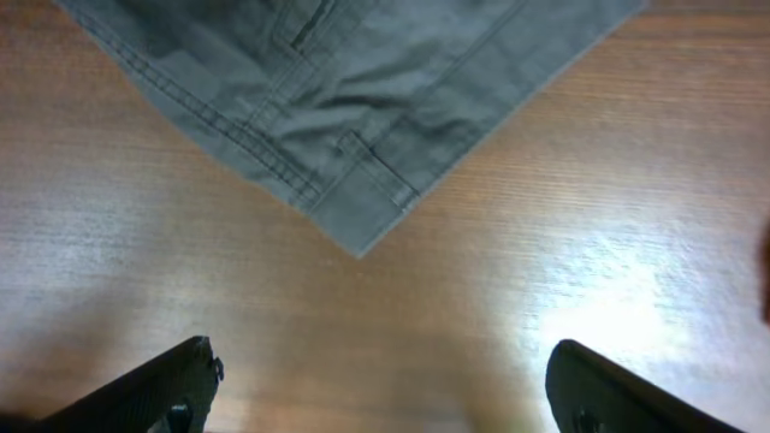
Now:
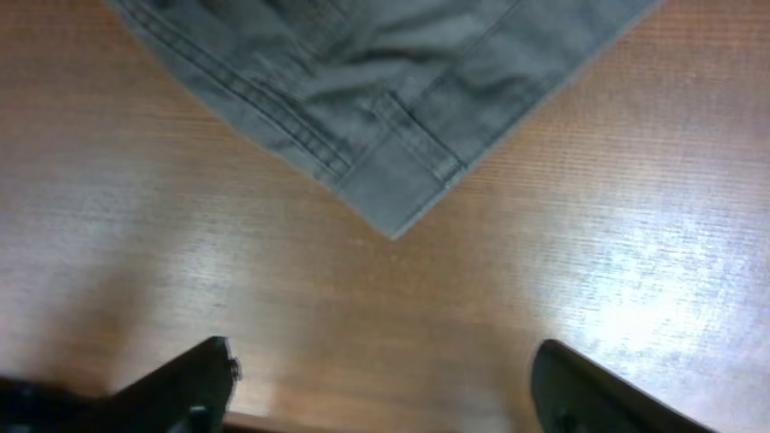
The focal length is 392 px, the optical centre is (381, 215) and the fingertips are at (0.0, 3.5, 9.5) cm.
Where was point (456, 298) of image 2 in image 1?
[415, 311]
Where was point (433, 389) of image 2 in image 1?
[400, 397]
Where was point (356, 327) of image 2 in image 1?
[326, 340]
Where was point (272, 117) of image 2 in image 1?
[251, 151]
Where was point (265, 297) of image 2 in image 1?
[240, 315]
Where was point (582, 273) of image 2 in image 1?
[523, 284]
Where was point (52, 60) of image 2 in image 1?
[42, 97]
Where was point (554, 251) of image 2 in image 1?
[497, 266]
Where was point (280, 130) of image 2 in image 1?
[258, 162]
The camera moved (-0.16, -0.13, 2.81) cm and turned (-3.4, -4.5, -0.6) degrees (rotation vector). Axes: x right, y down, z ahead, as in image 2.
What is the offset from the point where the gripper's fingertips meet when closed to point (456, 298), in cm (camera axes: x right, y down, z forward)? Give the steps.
Same point in image 1: (415, 311)
Lens distortion: small
With the camera's turn undone = (415, 311) rotated by (3.4, 4.5, 0.6) degrees = (445, 288)
Parallax in x = 445 − 456 = -11 px
Pixels from centre = 445 − 381 = 64 px
Depth = (focal length × move right − pixels from centre × move ahead) ÷ parallax = (392 × (-0.16) − 64 × 2.81) ÷ (-11) = (-62.72 − 179.84) ÷ (-11) = -242.56 ÷ (-11) = 22.1 cm
Right of the camera = (x − centre x) × depth ÷ focal length = (456 − 381) × 22.1 ÷ 392 = 4.2 cm
Down from the camera = (y − centre y) × depth ÷ focal length = (298 − 215) × 22.1 ÷ 392 = 4.7 cm
From the fingertips = (right, down, depth) − fingertips = (4.2, 4.7, 22.1) − (0.0, 3.5, 9.5) = (4.2, 1.2, 12.6) cm
Between the fingers? no
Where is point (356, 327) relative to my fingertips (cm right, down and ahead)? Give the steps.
Same point in image 1: (326, 340)
Lens distortion: small
With the camera's turn undone = (326, 340) rotated by (3.4, 4.5, 0.6) degrees = (357, 314)
Parallax in y = 314 − 327 = -13 px
Pixels from centre = 314 − 215 = 99 px
Depth = (focal length × move down − pixels from centre × move ahead) ÷ parallax = (392 × (-0.13) − 99 × 2.81) ÷ (-13) = (-50.96 − 278.19) ÷ (-13) = -329.15 ÷ (-13) = 25.3 cm
Right of the camera = (x − centre x) × depth ÷ focal length = (356 − 381) × 25.3 ÷ 392 = -1.6 cm
Down from the camera = (y − centre y) × depth ÷ focal length = (327 − 215) × 25.3 ÷ 392 = 7.2 cm
From the fingertips = (right, down, depth) − fingertips = (-1.6, 7.2, 25.3) − (0.0, 3.5, 9.5) = (-1.6, 3.7, 15.8) cm
Between the fingers? no
